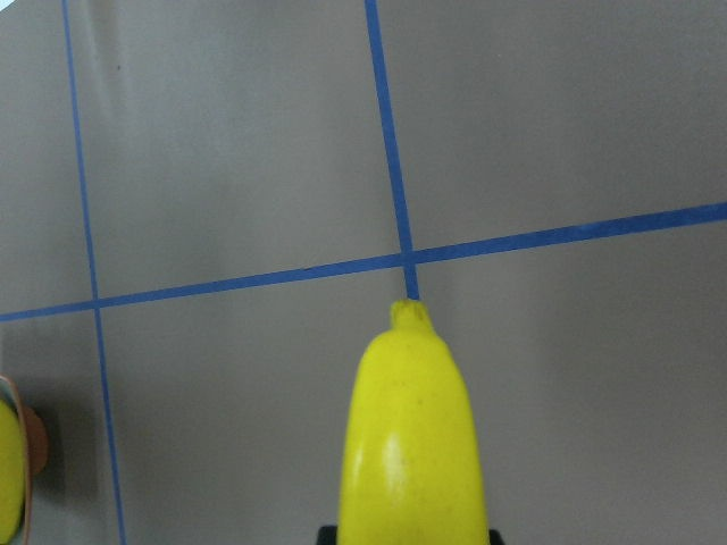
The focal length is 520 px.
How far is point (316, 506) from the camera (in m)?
0.449
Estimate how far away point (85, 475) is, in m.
0.626
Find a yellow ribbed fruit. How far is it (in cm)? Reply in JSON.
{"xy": [412, 474], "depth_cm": 12.2}
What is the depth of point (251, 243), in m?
0.476
